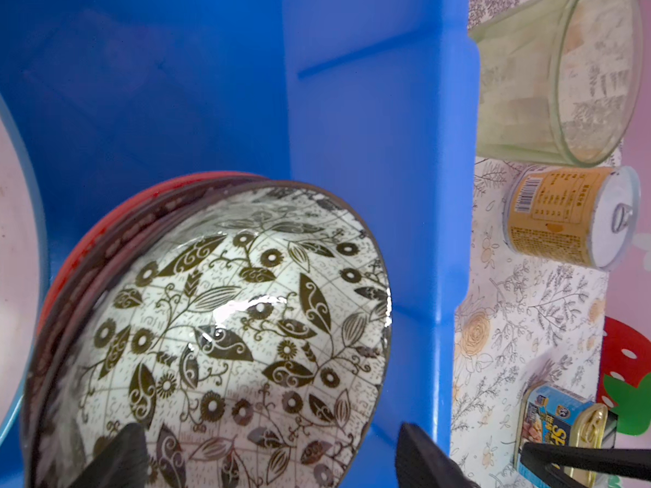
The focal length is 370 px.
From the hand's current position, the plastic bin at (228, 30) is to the left.
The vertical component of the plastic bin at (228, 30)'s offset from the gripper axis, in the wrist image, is 9.0 cm up.
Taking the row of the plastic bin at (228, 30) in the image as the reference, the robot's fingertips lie below it.
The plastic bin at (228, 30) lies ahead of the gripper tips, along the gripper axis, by 13.6 cm.
